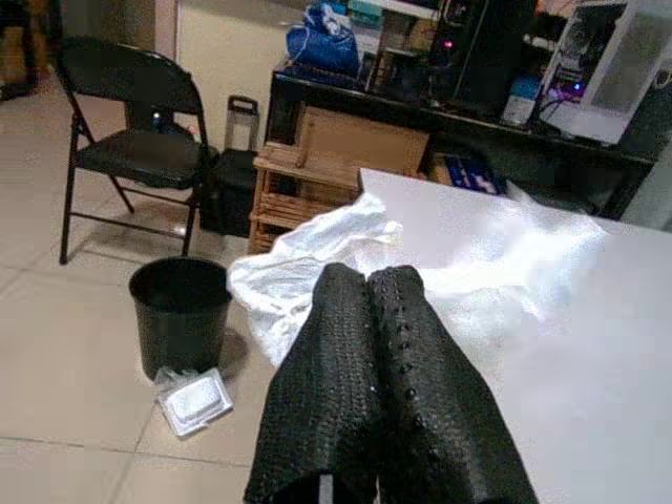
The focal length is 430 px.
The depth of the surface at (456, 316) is 11.9cm.
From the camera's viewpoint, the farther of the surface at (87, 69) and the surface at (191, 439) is the surface at (87, 69).
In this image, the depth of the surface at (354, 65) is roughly 162.7cm.
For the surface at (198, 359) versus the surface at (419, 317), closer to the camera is the surface at (419, 317).
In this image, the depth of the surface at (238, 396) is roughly 102.5cm.
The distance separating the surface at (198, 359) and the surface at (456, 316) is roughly 96.1cm.
